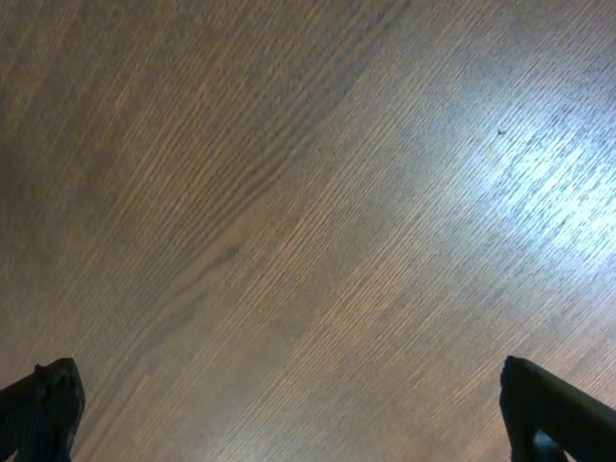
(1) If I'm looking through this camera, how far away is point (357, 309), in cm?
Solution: 26.1 cm.
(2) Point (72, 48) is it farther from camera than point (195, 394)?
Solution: No.
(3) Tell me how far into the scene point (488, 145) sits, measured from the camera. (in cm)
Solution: 23.7 cm.
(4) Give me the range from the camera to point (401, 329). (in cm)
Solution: 26.9 cm.
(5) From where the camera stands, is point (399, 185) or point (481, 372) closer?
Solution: Point (399, 185).
